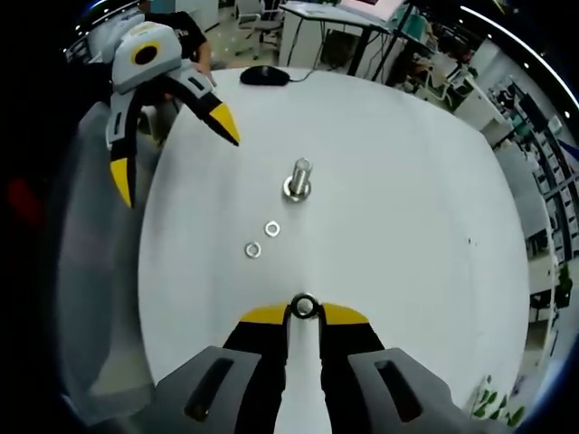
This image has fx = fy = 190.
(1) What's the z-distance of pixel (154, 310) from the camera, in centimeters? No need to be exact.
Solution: 18 cm
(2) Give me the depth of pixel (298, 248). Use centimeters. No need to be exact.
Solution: 24 cm
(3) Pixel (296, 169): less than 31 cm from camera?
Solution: yes
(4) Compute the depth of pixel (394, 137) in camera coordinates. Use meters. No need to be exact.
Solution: 0.34 m
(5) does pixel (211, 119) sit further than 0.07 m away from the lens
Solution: yes
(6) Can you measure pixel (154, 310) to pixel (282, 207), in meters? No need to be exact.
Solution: 0.23 m
